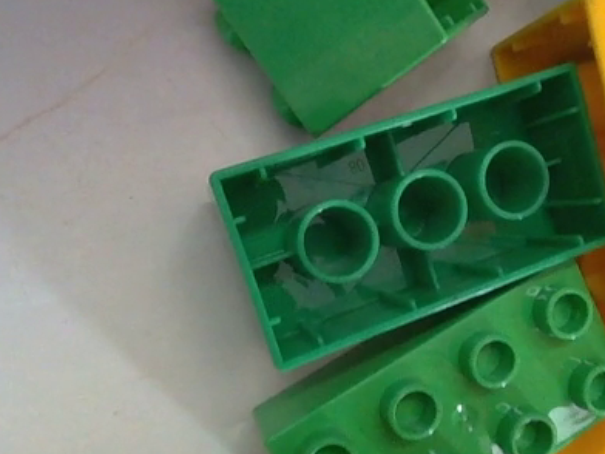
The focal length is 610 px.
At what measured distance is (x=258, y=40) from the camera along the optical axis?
0.324ft

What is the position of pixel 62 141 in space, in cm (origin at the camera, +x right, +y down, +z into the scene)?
(-4.1, -1.5, 10.9)

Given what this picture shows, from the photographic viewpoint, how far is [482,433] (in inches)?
3.95

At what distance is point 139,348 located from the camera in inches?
4.37

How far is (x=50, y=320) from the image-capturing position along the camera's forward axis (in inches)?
4.27

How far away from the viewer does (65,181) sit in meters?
0.11

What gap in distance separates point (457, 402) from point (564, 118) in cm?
5.1

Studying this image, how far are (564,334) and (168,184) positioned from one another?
74 mm

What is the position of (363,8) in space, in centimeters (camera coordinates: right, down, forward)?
(0.9, -3.1, 8.9)

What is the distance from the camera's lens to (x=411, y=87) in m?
0.12

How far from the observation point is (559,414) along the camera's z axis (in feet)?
0.34

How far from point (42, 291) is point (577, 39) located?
101 mm

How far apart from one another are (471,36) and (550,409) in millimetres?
74

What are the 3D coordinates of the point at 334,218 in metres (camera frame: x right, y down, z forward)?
(0.005, -0.001, 0.099)

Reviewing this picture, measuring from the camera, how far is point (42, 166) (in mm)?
109

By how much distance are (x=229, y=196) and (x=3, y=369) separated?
0.162 ft

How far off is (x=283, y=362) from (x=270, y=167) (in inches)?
1.17

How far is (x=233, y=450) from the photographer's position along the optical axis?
11.4cm
